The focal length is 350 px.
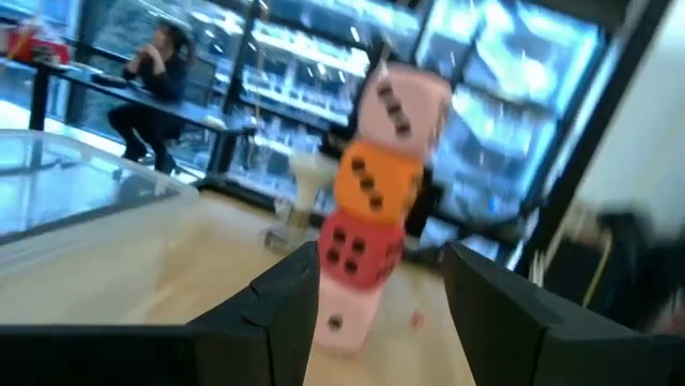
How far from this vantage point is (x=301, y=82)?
10.360 feet

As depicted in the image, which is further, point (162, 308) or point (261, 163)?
point (261, 163)

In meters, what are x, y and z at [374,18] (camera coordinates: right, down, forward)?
(0.247, -1.534, 2.985)

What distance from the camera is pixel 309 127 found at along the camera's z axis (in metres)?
3.234

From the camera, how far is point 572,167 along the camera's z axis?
26.83 inches

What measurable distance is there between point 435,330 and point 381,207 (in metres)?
0.296

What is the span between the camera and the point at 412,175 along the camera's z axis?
38.0 cm

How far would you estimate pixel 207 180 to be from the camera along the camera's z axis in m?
0.911

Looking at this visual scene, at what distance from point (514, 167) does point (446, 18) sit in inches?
55.07

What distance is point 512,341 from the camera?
0.223 ft

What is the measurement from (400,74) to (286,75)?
2.999 metres

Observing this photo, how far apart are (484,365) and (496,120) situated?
3240 mm

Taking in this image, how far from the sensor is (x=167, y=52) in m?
2.978

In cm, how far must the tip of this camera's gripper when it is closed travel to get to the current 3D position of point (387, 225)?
29.0

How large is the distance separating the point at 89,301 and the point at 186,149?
3048 millimetres

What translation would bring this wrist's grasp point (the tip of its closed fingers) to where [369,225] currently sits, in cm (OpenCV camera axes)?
(1.8, 1.5, 28.8)

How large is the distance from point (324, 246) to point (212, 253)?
10.62 inches

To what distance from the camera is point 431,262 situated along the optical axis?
34.29 inches

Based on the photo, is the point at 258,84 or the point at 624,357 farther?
the point at 258,84

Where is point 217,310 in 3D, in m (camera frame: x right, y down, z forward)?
(-0.024, 0.021, 0.064)

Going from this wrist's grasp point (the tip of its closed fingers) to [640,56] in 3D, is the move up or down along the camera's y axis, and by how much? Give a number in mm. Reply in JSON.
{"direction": "up", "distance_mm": 267}

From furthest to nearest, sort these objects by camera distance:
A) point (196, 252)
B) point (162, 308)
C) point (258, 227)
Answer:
1. point (258, 227)
2. point (196, 252)
3. point (162, 308)

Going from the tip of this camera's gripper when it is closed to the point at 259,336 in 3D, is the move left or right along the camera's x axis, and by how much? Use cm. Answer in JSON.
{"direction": "left", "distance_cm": 2.4}

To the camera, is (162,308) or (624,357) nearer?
(624,357)

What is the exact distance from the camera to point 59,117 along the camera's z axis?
3147mm

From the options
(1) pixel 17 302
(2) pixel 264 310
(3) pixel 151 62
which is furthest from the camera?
(3) pixel 151 62

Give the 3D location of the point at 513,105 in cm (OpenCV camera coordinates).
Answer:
(143.4, -77.3, 294.5)
